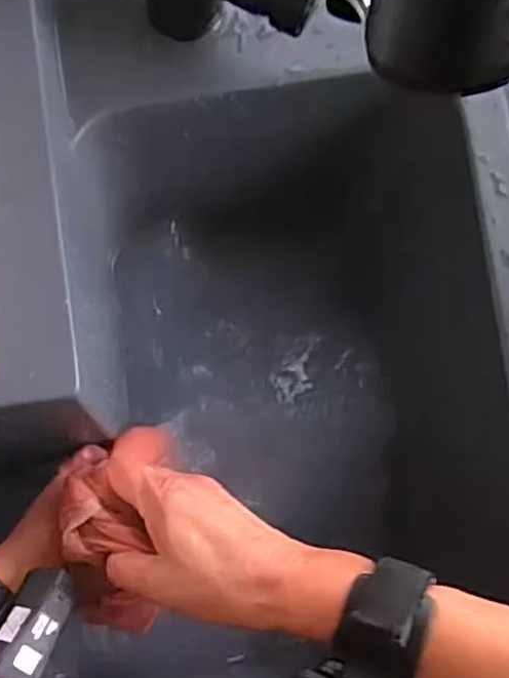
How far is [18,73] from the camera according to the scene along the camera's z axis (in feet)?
1.318

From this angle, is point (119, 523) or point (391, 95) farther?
point (391, 95)

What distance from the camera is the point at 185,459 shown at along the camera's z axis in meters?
0.530

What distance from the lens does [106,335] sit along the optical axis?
0.559m

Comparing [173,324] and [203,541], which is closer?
[203,541]

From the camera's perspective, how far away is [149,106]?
0.475 meters

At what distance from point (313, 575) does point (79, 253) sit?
32.1cm

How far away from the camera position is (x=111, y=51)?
480 mm

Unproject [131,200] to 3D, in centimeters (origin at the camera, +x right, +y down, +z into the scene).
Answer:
(-9.6, -10.0, 54.7)

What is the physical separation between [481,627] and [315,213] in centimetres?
39.0

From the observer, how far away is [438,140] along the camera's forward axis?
0.553 m

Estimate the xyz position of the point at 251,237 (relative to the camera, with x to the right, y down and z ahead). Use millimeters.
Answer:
(-8, -80, 626)

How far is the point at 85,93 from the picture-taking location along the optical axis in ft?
1.542

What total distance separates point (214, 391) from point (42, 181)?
23.6 centimetres

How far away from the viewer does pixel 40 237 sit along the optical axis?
38.2cm

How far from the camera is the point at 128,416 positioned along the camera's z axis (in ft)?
1.807

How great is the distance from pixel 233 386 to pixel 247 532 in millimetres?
236

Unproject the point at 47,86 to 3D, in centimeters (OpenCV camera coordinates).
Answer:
(-11.9, -13.8, 41.1)

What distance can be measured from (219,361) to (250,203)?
133 mm

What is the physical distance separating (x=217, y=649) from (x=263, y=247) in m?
0.342

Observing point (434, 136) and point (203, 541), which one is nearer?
point (203, 541)
